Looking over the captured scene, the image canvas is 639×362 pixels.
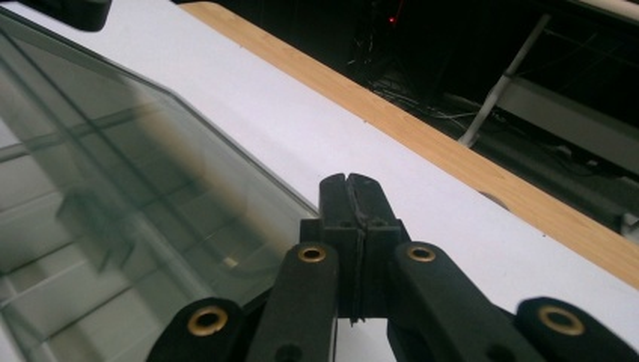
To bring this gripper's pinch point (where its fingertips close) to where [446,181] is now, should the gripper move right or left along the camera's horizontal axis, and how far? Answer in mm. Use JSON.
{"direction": "right", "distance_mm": 114}

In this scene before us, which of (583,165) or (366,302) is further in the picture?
(583,165)

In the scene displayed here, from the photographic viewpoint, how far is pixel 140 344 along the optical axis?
16.8 cm

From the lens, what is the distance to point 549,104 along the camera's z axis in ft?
4.43

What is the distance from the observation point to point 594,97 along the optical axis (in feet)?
4.78

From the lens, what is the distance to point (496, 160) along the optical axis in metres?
1.58

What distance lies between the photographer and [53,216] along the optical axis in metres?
0.20

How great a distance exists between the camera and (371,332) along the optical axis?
198 millimetres

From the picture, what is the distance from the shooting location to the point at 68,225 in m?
0.20

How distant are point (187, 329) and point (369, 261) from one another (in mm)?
43

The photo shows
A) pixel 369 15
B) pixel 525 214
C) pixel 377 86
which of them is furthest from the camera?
pixel 377 86

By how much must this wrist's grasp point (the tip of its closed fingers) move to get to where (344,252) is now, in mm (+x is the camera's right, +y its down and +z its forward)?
(-3, 11, -33)

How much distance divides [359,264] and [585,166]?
2128 millimetres

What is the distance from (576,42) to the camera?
127.7 cm

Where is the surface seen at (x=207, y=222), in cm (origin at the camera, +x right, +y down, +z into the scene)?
(-7.7, 2.9, 22.5)

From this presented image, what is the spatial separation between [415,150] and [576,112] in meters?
1.34

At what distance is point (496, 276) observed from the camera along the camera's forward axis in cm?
24.6

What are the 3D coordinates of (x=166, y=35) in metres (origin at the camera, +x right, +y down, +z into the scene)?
(-0.191, -0.182, 0.407)

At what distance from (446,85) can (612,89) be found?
684 millimetres

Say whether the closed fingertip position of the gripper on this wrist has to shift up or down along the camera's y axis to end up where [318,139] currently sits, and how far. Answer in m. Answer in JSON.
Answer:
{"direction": "up", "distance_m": 0.047}

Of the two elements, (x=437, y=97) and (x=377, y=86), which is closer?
(x=437, y=97)

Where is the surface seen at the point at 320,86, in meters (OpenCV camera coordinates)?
(0.002, -0.125, 0.436)

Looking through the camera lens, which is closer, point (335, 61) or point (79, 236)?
point (79, 236)

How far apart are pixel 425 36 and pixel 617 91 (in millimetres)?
859

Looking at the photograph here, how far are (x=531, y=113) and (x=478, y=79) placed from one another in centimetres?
30.0

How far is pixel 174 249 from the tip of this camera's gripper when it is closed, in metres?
0.14

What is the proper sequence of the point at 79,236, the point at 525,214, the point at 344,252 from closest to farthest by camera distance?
the point at 344,252
the point at 79,236
the point at 525,214
